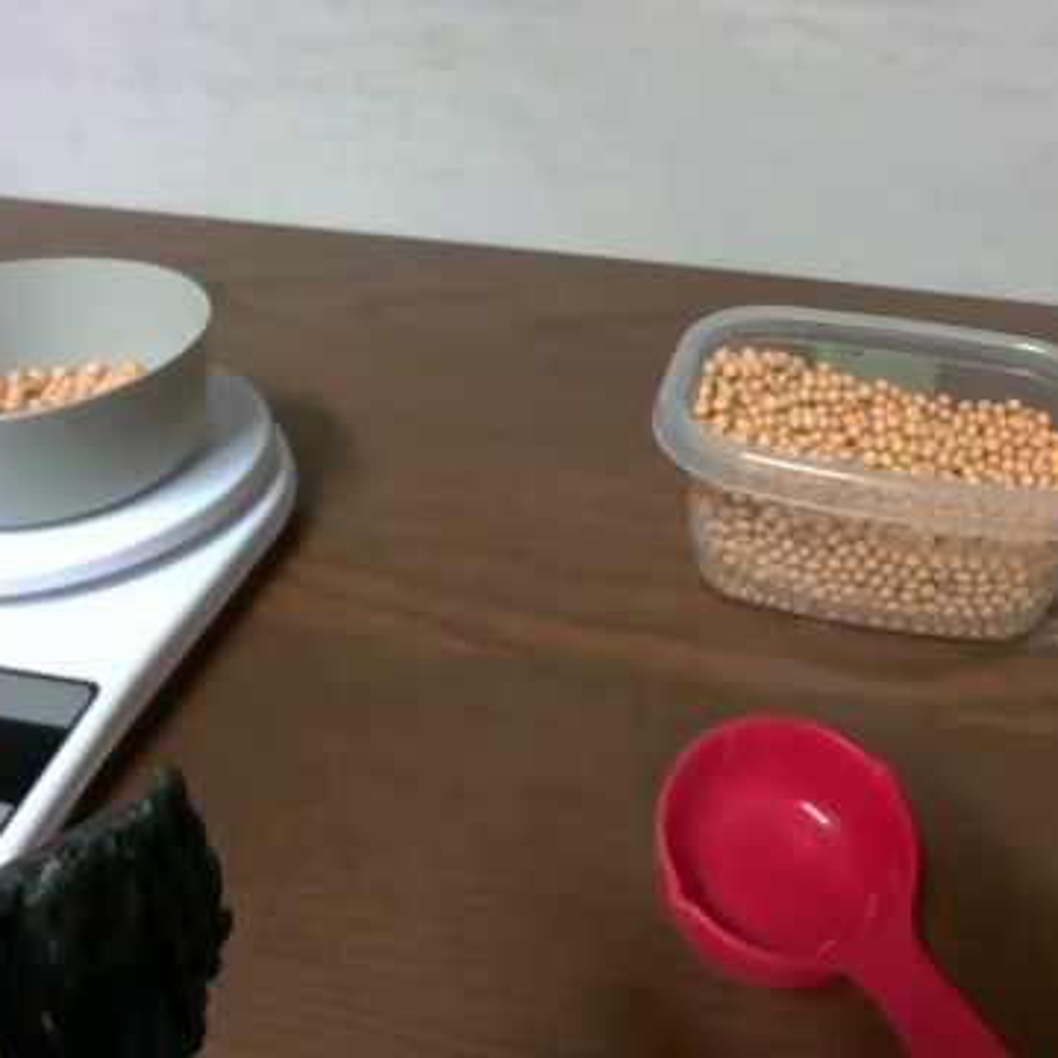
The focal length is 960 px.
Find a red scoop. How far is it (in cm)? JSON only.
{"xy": [783, 821], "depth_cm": 26.1}
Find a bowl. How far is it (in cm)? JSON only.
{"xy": [24, 468], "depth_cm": 27.8}
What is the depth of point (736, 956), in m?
0.228
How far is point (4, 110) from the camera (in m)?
0.595
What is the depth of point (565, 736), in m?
0.291
